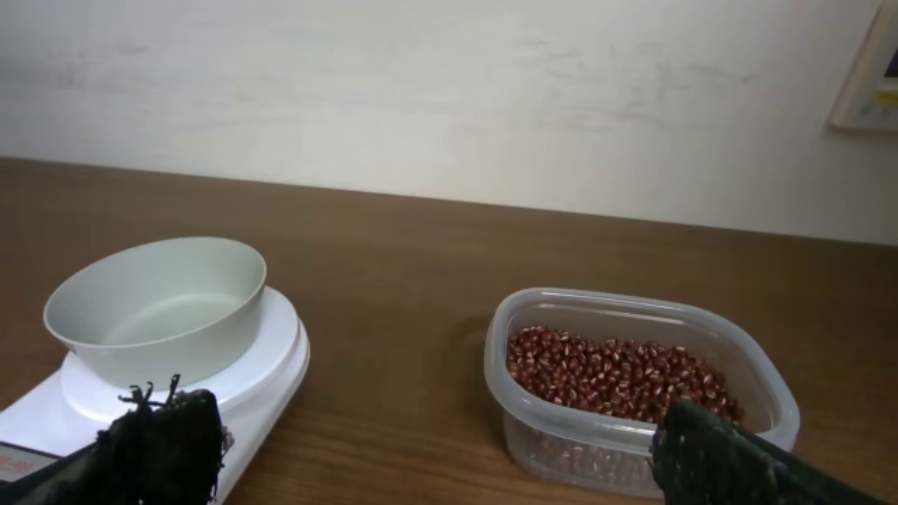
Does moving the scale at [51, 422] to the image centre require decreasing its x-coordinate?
no
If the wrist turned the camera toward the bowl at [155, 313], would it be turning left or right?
left
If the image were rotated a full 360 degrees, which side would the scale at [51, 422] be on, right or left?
left
